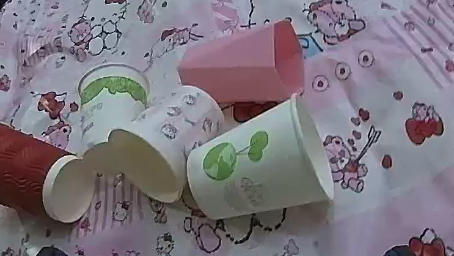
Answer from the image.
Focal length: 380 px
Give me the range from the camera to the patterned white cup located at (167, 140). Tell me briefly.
Looks like 9.9 in.

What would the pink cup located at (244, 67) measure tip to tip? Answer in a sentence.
I make the pink cup located at (244, 67) about 4.1 in.

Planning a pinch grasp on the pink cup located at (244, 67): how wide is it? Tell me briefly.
Looks like 2.3 in.

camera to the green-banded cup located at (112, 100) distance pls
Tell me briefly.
12.3 in or so.

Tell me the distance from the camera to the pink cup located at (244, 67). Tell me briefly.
Roughly 11.0 in.

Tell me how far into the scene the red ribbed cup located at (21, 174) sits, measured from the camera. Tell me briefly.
11.5 in, roughly.

